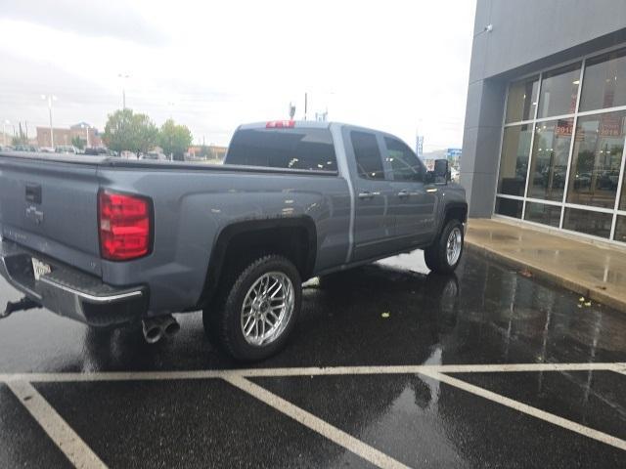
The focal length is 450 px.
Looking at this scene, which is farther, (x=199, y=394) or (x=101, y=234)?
(x=199, y=394)

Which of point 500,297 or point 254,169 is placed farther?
point 500,297

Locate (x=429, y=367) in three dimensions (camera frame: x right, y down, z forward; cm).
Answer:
(94, 107, 364)

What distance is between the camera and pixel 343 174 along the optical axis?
14.1 feet

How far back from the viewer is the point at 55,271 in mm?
2939

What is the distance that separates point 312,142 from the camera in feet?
15.2

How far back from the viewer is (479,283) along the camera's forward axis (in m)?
6.43

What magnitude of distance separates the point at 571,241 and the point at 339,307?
7.07 meters

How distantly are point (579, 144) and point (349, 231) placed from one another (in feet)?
27.7

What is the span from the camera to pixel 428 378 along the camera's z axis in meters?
3.45

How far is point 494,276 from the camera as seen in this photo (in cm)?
698

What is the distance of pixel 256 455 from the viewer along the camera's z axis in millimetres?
2480

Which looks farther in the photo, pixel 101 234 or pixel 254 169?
pixel 254 169

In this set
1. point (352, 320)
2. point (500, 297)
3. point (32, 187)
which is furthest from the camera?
point (500, 297)

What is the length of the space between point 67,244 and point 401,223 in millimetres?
3588

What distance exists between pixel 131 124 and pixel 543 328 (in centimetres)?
5410

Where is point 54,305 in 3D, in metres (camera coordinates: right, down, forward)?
(-1.59, 0.43, 2.78)

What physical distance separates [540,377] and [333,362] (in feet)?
5.35

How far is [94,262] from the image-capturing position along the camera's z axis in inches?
107

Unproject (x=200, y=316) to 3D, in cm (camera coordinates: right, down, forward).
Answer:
(-114, 83, 458)

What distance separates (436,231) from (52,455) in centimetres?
511

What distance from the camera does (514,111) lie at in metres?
12.5

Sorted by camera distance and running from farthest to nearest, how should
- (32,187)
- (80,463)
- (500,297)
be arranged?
(500,297), (32,187), (80,463)
